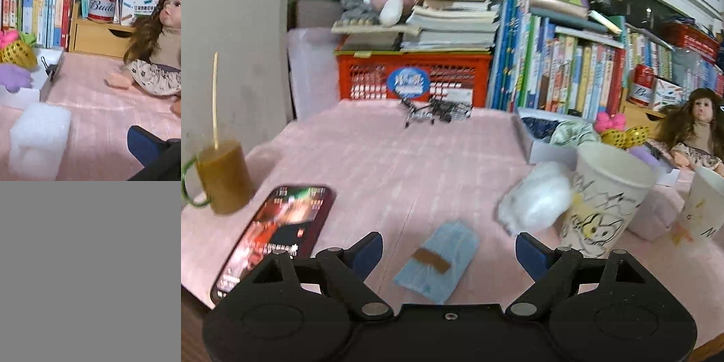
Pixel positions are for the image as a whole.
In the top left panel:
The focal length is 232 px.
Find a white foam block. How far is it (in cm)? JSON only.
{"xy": [38, 140], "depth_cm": 18.2}
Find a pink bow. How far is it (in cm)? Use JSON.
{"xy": [4, 37], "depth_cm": 41.3}
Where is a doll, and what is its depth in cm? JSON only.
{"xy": [171, 49], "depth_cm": 39.0}
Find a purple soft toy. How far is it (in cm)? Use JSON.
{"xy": [9, 75], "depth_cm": 33.6}
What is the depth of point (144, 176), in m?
0.064
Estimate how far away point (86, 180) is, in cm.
20.9
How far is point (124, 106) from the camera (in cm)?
34.8
